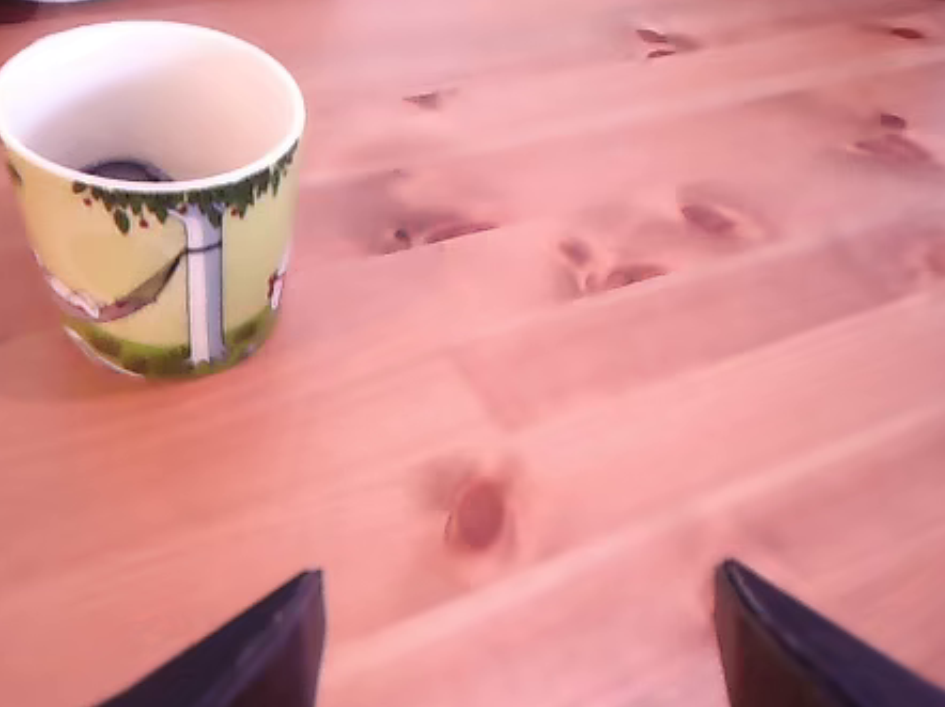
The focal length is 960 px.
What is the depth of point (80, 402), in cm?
29.6
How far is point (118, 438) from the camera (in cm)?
29.0
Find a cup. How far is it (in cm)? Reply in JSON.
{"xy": [152, 191], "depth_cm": 24.5}
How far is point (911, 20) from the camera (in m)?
0.580
